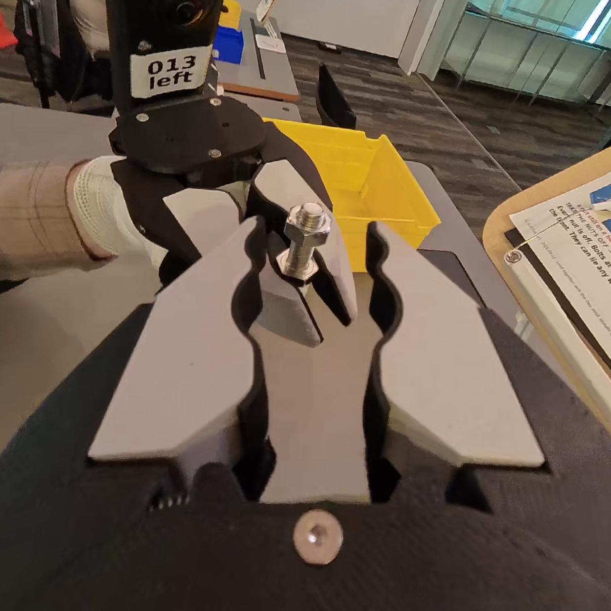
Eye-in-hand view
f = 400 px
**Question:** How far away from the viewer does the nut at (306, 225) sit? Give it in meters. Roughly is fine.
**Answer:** 0.14 meters

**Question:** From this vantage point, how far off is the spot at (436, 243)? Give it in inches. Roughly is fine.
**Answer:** 24 inches

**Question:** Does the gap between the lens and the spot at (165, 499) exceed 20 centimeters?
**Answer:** nope

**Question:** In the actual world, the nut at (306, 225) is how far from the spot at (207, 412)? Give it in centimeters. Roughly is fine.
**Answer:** 9 centimeters

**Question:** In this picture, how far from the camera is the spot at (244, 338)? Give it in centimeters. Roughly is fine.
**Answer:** 9 centimeters

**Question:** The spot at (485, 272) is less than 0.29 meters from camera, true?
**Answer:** nope

